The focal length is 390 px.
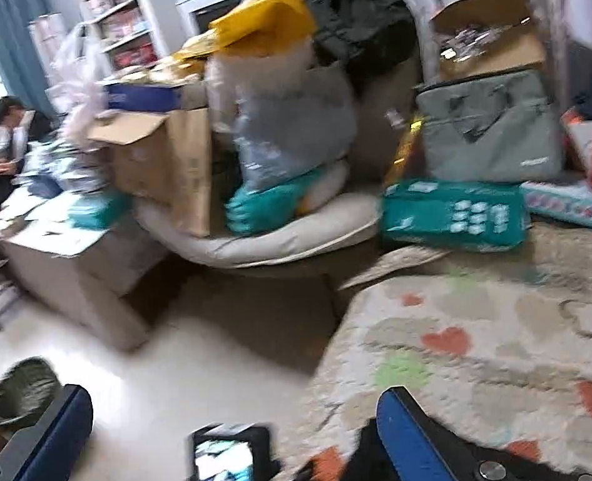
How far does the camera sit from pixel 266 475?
305 millimetres

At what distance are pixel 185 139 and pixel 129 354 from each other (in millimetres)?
853

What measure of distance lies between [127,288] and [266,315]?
523 millimetres

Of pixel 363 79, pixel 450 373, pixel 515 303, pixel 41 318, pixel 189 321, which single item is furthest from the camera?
pixel 41 318

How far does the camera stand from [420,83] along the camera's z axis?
1141 mm

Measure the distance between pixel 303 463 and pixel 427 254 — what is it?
1.672ft

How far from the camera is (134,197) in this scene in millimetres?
1245

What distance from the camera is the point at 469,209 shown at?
793mm

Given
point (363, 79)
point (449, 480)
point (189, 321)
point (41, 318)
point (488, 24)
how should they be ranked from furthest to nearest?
point (41, 318) > point (189, 321) > point (363, 79) > point (488, 24) > point (449, 480)

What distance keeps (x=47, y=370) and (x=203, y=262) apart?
0.62 meters

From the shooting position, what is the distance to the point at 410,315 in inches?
28.77

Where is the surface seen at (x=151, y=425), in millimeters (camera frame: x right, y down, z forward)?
(-434, 568, 1023)

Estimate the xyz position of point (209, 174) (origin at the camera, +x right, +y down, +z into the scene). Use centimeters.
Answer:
(-22.3, -17.8, 99.0)

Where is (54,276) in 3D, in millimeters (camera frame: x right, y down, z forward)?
(-973, 131, 1333)

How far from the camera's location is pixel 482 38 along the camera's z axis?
92.9 centimetres

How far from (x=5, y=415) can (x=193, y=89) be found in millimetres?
1156

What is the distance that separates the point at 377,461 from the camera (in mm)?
499

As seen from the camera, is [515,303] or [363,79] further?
[363,79]

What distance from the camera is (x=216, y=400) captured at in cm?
107.6

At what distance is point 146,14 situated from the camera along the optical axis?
7.825 feet

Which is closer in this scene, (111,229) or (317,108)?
(317,108)

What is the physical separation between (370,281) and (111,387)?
38.77 inches

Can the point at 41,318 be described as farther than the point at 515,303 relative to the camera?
Yes
